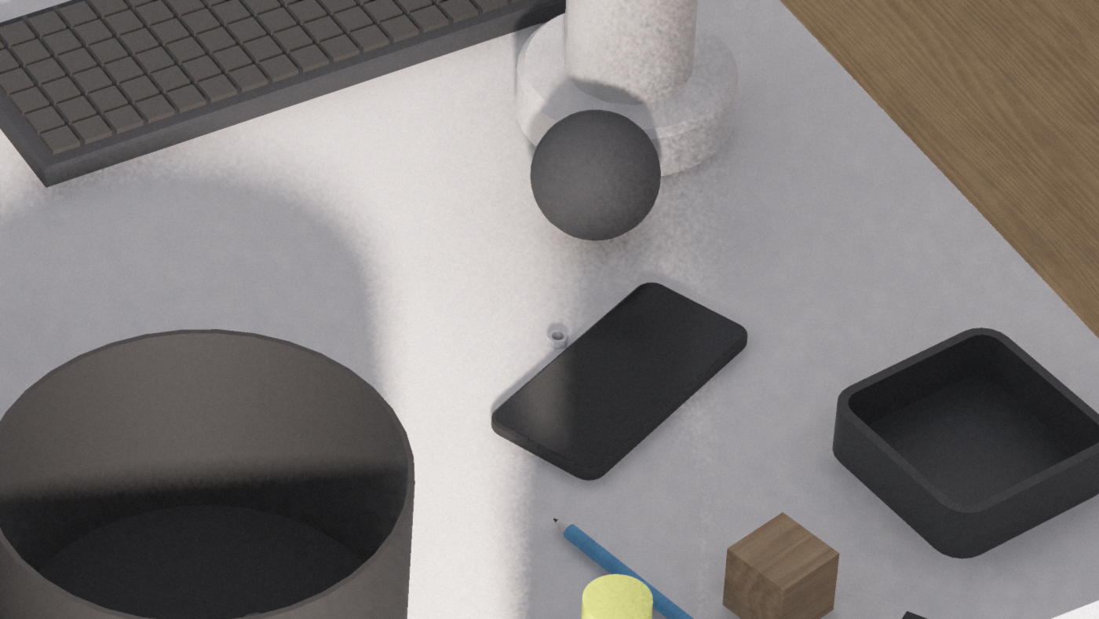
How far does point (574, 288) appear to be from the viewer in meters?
2.331

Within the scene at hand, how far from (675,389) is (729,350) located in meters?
0.042

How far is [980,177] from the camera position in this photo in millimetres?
3630

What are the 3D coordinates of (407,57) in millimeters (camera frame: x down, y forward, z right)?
(-140, 2460, -79)

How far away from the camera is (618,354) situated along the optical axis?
2.281 m

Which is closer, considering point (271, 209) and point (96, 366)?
point (96, 366)

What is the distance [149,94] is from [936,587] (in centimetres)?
53.8

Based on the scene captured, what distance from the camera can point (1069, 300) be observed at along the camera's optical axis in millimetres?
3517

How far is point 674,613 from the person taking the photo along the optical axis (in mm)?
2142

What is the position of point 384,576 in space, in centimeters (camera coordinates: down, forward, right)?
(12.2, 202.6, -7.6)

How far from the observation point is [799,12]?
378.8 cm

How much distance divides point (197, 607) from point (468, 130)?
0.398 m

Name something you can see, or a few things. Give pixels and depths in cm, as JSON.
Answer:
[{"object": "ball", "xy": [595, 174], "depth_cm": 231.3}, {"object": "tray", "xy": [969, 442], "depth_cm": 224.8}]

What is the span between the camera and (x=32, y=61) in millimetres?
2434

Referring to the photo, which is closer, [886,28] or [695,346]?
[695,346]

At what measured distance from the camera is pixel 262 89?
2426mm

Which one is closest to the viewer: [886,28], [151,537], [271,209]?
[151,537]

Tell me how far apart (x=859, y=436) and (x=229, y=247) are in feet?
1.195
